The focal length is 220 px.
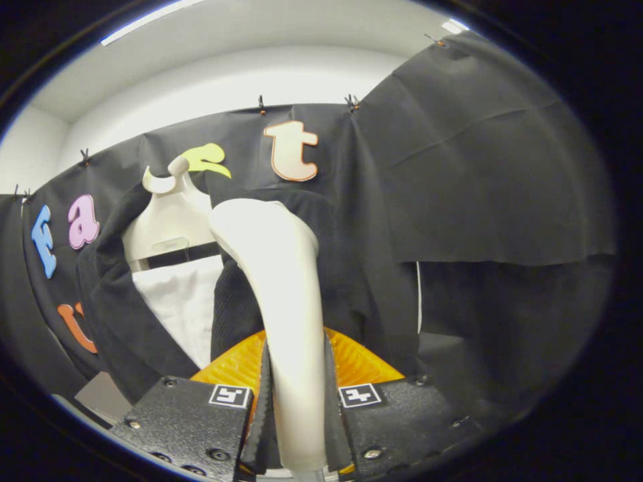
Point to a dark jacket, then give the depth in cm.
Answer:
(240, 308), 17.9 cm

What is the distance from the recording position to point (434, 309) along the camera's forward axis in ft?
2.350

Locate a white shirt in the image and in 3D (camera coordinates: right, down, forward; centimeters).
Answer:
(187, 308), at (-14.1, 8.3, 18.6)

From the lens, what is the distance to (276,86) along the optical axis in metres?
0.725

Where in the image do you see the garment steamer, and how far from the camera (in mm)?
[284, 294], 115 mm

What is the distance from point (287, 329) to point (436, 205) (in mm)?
576

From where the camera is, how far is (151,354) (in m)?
0.146

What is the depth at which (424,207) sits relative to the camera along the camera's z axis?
1.900 feet

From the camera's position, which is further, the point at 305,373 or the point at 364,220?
the point at 364,220

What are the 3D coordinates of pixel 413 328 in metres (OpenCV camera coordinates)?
(0.395, 0.413, 0.774)

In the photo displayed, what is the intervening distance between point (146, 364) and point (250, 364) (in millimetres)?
188

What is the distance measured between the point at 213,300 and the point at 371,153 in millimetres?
772

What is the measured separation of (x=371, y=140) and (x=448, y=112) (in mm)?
367

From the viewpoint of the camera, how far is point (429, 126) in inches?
18.08

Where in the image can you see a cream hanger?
[167, 214]

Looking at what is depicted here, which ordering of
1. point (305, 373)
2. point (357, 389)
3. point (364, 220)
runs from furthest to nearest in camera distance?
point (364, 220) > point (305, 373) > point (357, 389)

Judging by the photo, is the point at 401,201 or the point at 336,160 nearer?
the point at 401,201

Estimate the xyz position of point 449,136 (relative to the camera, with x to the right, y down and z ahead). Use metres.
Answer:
(0.339, -0.305, 0.418)

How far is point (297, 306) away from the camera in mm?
113

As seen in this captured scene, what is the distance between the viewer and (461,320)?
0.587 meters

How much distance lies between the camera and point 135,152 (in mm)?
517
